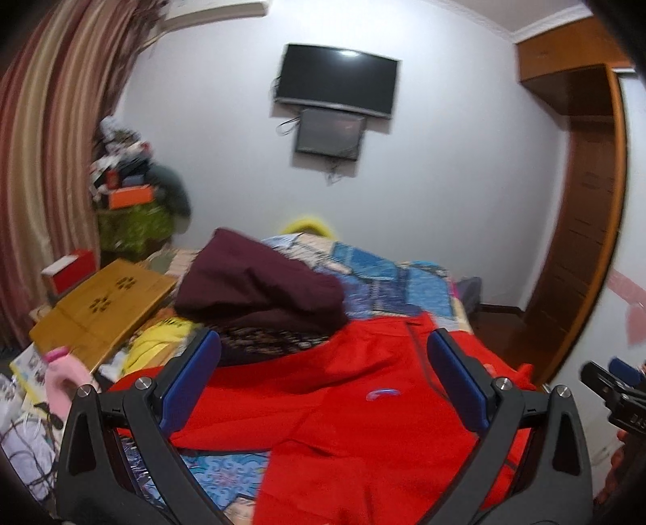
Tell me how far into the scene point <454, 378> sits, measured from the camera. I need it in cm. 8.2 centimeters
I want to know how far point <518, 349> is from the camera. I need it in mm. 1346 millimeters
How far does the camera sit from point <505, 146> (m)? 1.344 meters
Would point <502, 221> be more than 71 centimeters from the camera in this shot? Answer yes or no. Yes
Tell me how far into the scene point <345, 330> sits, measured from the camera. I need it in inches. 17.1 inches
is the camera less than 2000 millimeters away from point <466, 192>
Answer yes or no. Yes
